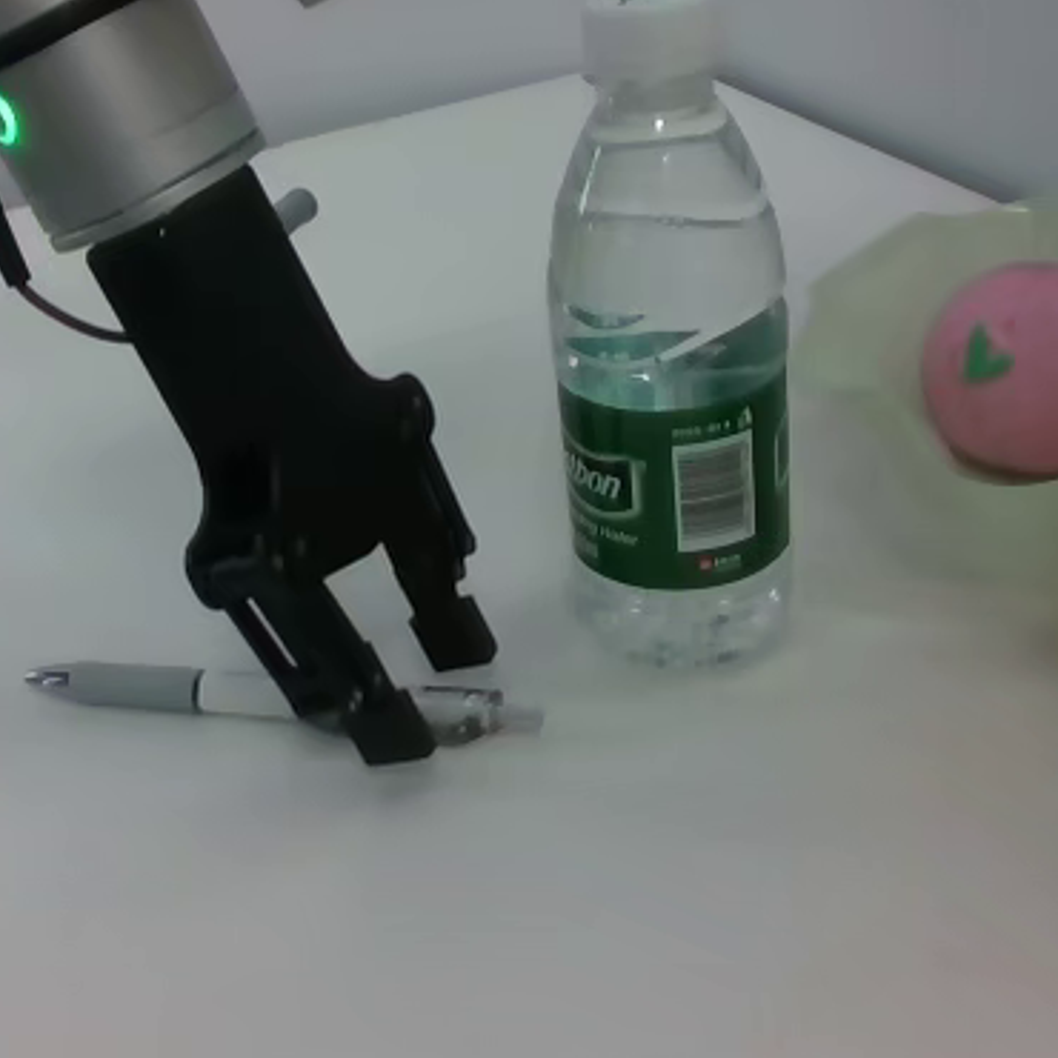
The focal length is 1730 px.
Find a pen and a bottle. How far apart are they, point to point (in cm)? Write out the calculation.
Pen: at (210, 687), depth ≈ 48.7 cm
Bottle: at (676, 341), depth ≈ 41.8 cm
Gap across the image ≈ 15.2 cm
Depth gap = 48.7 - 41.8 = 6.9 cm
Straight-line distance = √(gap across the image² + depth gap²) = √(15.2² + 6.9²) = 16.7 cm
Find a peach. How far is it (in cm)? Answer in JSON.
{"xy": [1039, 361], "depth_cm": 50.3}
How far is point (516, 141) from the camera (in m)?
0.881
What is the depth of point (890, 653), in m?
0.466
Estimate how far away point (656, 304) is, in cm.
41.6
